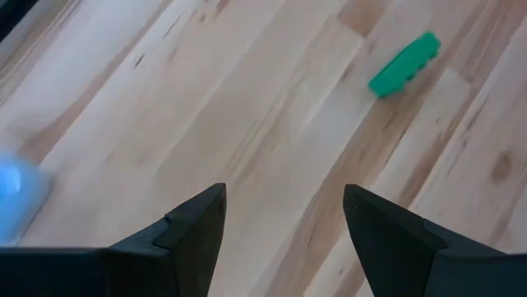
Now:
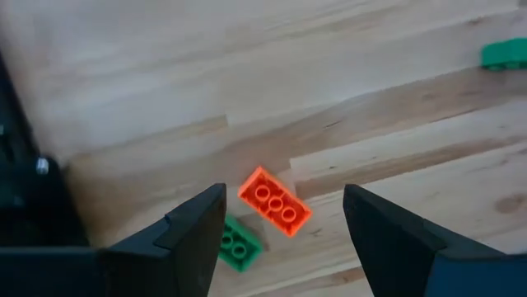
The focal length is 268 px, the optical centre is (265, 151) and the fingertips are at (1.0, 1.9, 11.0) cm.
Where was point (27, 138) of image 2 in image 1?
out of view
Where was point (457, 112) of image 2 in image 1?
[394, 144]
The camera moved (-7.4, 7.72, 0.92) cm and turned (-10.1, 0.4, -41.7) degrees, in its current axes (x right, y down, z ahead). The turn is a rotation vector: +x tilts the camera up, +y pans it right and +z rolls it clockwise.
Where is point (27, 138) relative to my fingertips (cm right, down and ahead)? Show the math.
Same point in image 1: out of view, so can't triangulate
Depth ≈ 23.7 cm
Right of the camera ≈ -21.3 cm
Down from the camera ≈ -1.2 cm
From the fingertips = (right, down, depth) − fingertips = (-21.3, -1.2, 23.7) − (1.0, 1.9, 11.0) = (-22.3, -3.1, 12.7) cm
If I closed now, would that point be between the fingertips? no
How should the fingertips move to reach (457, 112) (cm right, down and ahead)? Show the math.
Same point in image 1: (394, 144)
Lens distortion: small
With the camera's turn undone = (394, 144) rotated by (10.1, -0.4, 41.7) degrees = (379, 187)
Shift in x = 379 − 457 = -78 px
Pixels from centre = 379 − 265 = 114 px
Depth = (focal length × move right − pixels from centre × move ahead) ÷ shift = (268 × (-7.4) − 114 × 0.92) ÷ (-78) = (-1983.2 − 104.88) ÷ (-78) = -2088.08 ÷ (-78) = 26.8 cm
Right of the camera ≈ 19.5 cm
Down from the camera ≈ -3.9 cm
From the fingertips = (right, down, depth) − fingertips = (19.5, -3.9, 26.8) − (1.0, 1.9, 11.0) = (18.5, -5.8, 15.8) cm
If I closed now, would that point be between the fingertips? no
